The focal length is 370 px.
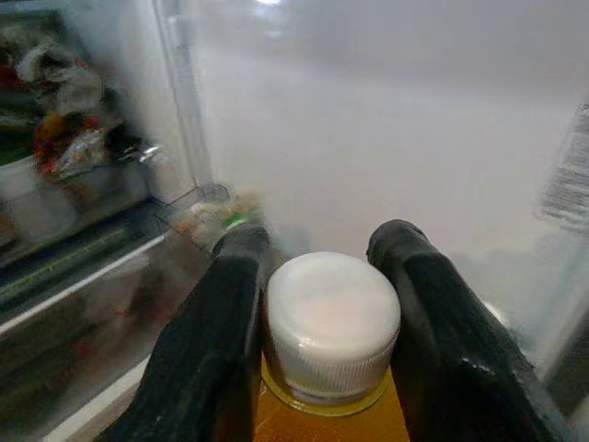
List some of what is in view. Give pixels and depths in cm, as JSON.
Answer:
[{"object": "white cap", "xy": [331, 318], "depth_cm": 6.8}]

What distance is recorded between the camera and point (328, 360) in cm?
6.4

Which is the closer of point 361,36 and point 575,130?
point 575,130

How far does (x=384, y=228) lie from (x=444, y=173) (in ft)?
0.86

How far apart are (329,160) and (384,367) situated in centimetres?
35.7

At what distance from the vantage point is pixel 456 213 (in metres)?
0.33

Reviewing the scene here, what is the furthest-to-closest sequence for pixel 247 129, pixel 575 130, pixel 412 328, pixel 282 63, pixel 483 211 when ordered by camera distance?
1. pixel 247 129
2. pixel 282 63
3. pixel 483 211
4. pixel 575 130
5. pixel 412 328

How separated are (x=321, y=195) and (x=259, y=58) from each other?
17.1 cm

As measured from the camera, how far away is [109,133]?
67.1 cm

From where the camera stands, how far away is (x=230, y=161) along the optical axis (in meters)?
0.55

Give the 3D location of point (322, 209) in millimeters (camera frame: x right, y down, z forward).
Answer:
(36, -8, 460)

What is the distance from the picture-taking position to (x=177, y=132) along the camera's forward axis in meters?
0.62

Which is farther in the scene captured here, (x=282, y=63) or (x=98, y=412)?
(x=98, y=412)

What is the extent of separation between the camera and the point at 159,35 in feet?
1.73

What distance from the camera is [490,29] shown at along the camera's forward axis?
0.25m

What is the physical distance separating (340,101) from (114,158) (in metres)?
0.50

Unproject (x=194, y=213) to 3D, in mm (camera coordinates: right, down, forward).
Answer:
(-144, -4, 550)

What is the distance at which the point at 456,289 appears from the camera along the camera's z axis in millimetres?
66
